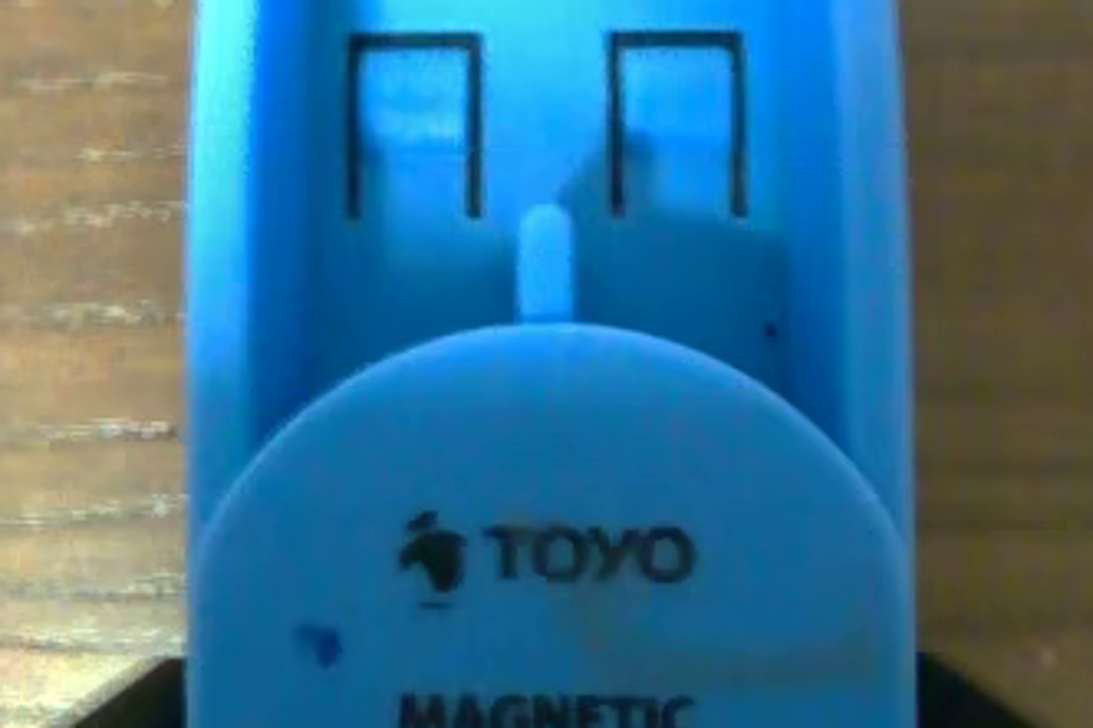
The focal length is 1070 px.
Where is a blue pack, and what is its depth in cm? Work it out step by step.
Position in the image: (551, 268)
Edges: (192, 354), (906, 354)
Size in the image = 906 - 192 = 714 px
True size: about 5.0 cm
Distance from the camera = focal length * true size / size in the image = 1070 * 5.0 / 714 = 7.5 cm
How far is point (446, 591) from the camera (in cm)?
7.0
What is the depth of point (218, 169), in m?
0.08
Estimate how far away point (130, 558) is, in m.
0.10
